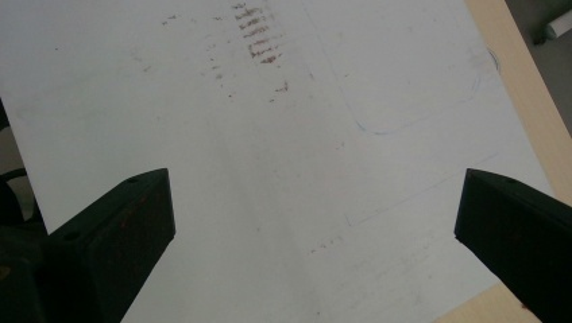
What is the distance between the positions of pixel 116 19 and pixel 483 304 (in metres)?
0.480

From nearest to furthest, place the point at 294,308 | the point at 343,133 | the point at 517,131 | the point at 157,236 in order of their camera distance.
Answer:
the point at 157,236
the point at 294,308
the point at 343,133
the point at 517,131

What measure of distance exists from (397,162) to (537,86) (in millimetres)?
235

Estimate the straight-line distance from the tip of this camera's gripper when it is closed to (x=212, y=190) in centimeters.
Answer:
18.2

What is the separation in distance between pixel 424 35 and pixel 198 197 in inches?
12.37

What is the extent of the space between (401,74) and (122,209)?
333 millimetres

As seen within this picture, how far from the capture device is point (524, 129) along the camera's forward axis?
35.5 cm

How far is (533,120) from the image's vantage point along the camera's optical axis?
0.366 meters

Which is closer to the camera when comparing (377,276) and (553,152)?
(377,276)

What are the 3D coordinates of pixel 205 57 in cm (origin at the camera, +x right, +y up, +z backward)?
(-8.0, 10.4, -29.2)

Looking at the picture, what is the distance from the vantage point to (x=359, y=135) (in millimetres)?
312

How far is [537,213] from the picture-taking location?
0.219 ft

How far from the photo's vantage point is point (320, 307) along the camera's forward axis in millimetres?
280

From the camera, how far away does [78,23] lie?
0.903ft

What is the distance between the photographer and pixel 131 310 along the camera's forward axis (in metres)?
0.252

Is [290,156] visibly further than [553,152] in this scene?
No

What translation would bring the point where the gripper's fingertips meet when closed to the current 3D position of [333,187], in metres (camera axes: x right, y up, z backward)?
(0.040, -0.021, -0.186)

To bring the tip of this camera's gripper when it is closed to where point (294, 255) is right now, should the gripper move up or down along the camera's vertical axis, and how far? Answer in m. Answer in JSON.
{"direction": "down", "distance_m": 0.084}

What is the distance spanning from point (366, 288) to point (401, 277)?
4.0cm

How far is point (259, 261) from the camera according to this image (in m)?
0.275

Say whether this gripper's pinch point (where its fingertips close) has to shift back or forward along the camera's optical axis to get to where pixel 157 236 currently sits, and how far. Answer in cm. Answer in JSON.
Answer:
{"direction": "back", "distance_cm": 3.1}

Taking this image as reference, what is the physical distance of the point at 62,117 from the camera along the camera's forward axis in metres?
0.262

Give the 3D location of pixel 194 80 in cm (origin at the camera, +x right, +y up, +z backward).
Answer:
(-8.9, 8.0, -28.7)

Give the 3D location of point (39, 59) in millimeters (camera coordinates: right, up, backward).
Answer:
(-224, 92, -265)

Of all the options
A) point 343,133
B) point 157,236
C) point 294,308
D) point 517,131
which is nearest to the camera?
point 157,236

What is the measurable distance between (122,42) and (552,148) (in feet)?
1.669

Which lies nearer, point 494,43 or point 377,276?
point 377,276
